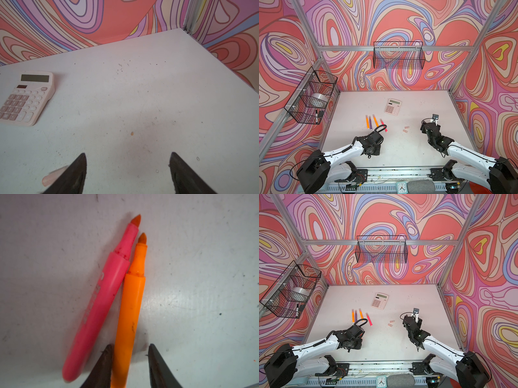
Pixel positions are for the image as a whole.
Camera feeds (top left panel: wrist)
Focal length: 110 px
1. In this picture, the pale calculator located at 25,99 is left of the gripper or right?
The pale calculator located at 25,99? left.
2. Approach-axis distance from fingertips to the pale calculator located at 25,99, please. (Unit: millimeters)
Close to 199 millimeters.
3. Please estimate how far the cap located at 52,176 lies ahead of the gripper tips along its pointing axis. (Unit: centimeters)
About 5.5 centimeters, forward only.
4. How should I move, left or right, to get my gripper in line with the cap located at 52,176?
Left.
